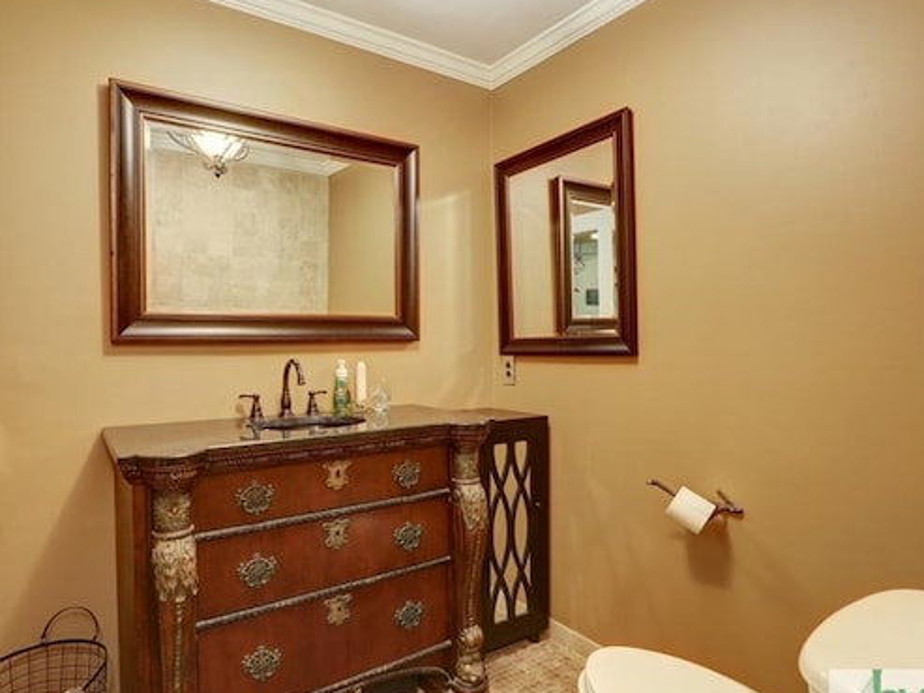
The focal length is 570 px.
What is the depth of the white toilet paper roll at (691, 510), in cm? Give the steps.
Opposite edges: (672, 496), (709, 521)
Real size ≈ 14.2 cm
Apparent size = √((709 - 672)² + (521 - 496)²) = 45 px
Depth = focal length × real size / apparent size = 570 × 14.2 / 45 = 179.9 cm
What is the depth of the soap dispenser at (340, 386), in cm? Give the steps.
Opposite edges: (341, 359), (341, 414)
Real size ≈ 22.2 cm
Apparent size = 414 - 359 = 55 px
Depth = focal length × real size / apparent size = 570 × 22.2 / 55 = 230.1 cm
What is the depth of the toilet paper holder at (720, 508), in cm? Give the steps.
Opposite edges: (649, 480), (744, 512)
Real size ≈ 31.9 cm
Apparent size = √((744 - 649)² + (512 - 480)²) = 100 px
Depth = focal length × real size / apparent size = 570 × 31.9 / 100 = 181.8 cm
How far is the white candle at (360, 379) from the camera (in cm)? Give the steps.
Opposite edges: (361, 360), (360, 405)
Real size ≈ 18.6 cm
Apparent size = √((361 - 360)² + (405 - 360)²) = 45 px
Depth = focal length × real size / apparent size = 570 × 18.6 / 45 = 235.6 cm
